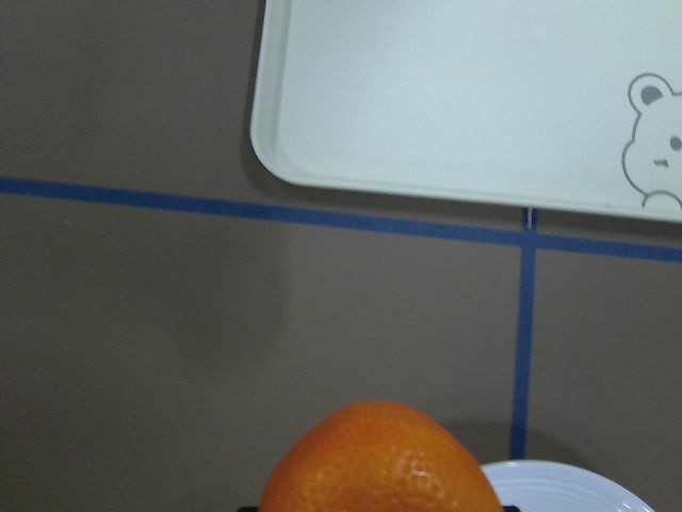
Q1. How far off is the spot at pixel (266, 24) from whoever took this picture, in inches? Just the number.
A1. 12.6

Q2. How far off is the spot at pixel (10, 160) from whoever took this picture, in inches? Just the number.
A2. 11.9

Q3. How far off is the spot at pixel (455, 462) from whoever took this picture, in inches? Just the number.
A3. 5.9

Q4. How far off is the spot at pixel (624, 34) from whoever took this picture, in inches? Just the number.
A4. 14.0

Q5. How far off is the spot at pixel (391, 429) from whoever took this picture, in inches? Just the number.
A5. 6.0

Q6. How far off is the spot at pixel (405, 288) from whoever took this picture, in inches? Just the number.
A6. 12.4

